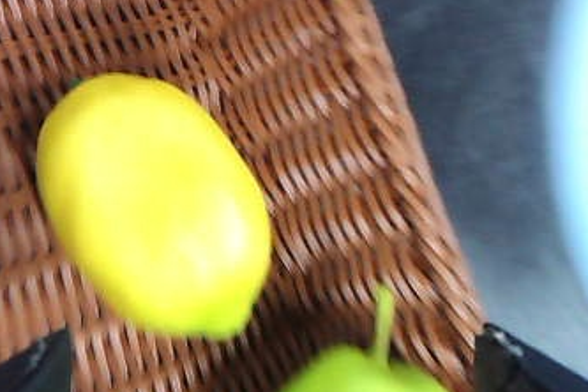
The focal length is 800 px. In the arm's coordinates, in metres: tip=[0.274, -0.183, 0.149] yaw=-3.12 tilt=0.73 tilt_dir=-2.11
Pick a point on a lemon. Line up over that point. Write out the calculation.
Lemon: at (152, 207)
Going straight down, the gripper lands at: (98, 370)
Error right in the picture ≈ 0.000 m
Error up in the picture ≈ 0.040 m
Picture right, in the arm's axes = (cos(yaw), sin(yaw)) = (cos(-3.12), sin(-3.12)) = (-1.000, -0.022)
Picture up, in the arm's axes = (-sin(yaw), cos(yaw)) = (0.022, -1.000)
Move = error right · picture right + error up · picture up = 0.000 · (-1.000, -0.022) + 0.040 · (0.022, -1.000) = (0.001, -0.040) m
New position = tip + move = (0.274, -0.183) + (0.001, -0.040) = (0.275, -0.223) m
Length of the move = √(0.001² + (-0.040)²) = 0.040 m
Lined up to begin with (within 0.02 m)? 0.040 ≥ 0.02, so no
